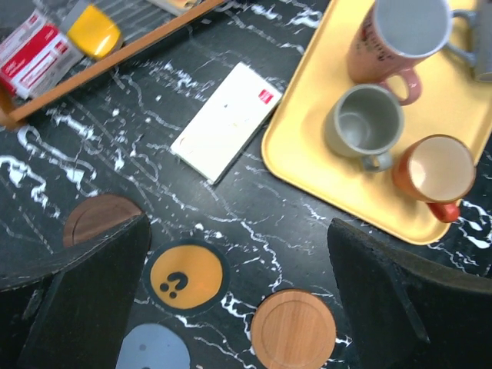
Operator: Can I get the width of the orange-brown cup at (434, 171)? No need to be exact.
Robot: Around 67 mm, I'd say.
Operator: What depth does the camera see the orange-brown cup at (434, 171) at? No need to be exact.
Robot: Roughly 311 mm.
